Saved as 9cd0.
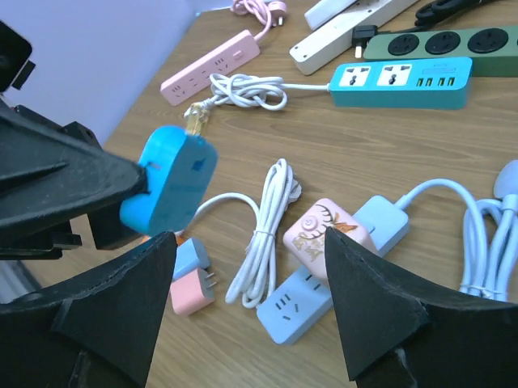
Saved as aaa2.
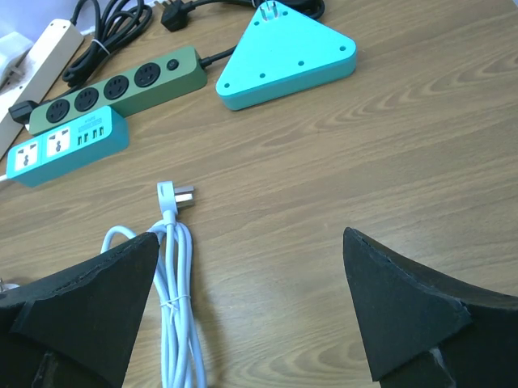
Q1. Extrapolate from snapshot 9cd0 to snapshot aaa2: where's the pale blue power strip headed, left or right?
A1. left

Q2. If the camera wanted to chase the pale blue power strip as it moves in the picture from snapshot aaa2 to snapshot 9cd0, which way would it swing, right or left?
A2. right

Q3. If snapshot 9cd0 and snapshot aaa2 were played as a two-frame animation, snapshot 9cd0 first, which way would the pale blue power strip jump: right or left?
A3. left

